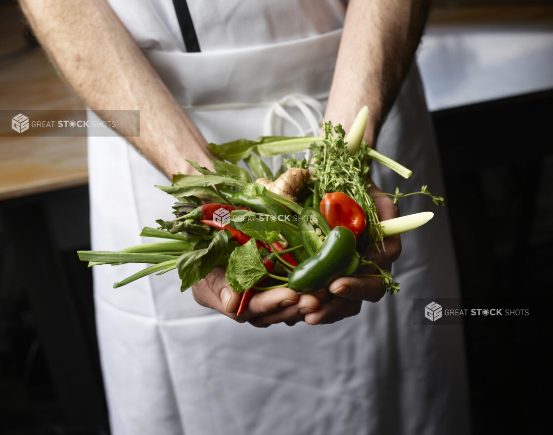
distance the ginger root at [287, 183] to the green chili pepper at [268, 210] ... 33 mm
line length the spot at pixel [422, 0] to the small red chili at [230, 229] ... 401 mm
the spot at pixel [93, 13] to the spot at pixel [370, 40] dist ... 320 mm
less depth (the small red chili at [230, 229] vs the spot at pixel [422, 0]) ... the small red chili at [230, 229]
viewer distance to the green chili pepper at [268, 210] ... 732 mm
the ginger root depth ... 736 mm
